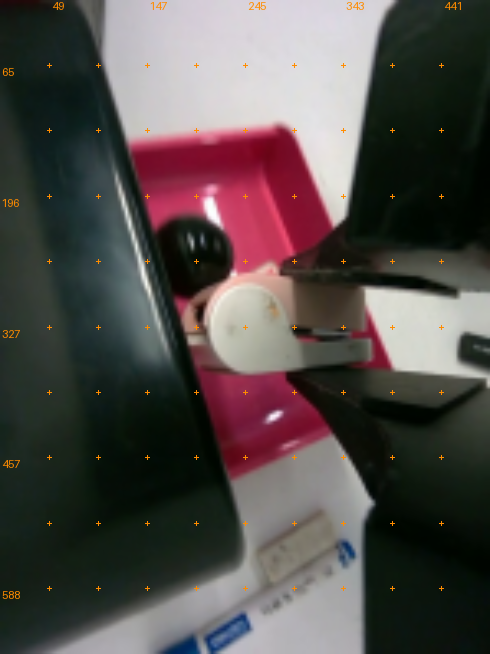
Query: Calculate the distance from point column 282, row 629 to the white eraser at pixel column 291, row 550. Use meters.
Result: 0.051
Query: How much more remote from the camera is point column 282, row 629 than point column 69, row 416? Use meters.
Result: 0.162
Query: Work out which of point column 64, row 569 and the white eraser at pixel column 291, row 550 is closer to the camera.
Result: point column 64, row 569
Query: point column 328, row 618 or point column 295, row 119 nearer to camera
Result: point column 328, row 618
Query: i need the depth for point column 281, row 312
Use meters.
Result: 0.118
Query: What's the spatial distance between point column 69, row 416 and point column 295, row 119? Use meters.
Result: 0.334
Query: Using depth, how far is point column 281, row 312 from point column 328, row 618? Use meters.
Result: 0.251
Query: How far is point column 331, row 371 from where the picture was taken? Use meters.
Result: 0.124
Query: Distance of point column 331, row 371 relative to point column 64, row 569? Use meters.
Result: 0.086
